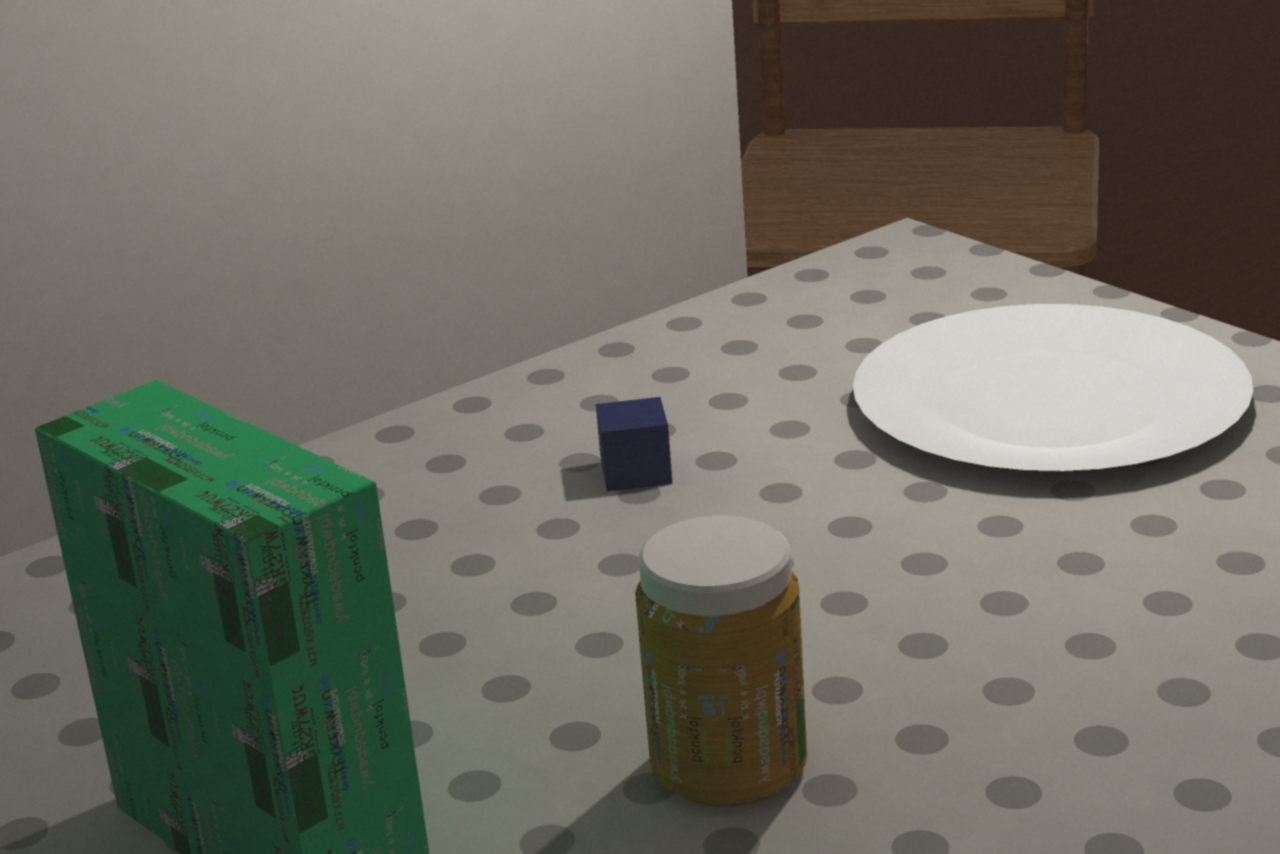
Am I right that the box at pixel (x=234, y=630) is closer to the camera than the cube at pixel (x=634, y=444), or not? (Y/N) Y
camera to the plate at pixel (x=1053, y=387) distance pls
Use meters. 1.32 m
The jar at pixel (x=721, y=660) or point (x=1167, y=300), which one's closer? The jar at pixel (x=721, y=660)
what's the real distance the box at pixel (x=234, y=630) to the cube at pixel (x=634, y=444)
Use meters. 0.43 m
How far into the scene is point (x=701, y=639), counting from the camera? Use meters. 0.92 m
